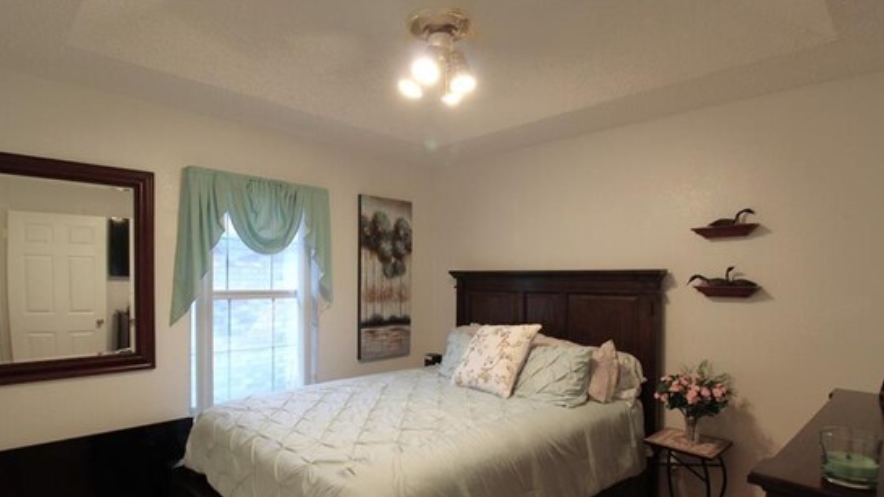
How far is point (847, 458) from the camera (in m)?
1.127
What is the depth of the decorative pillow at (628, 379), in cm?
288.9
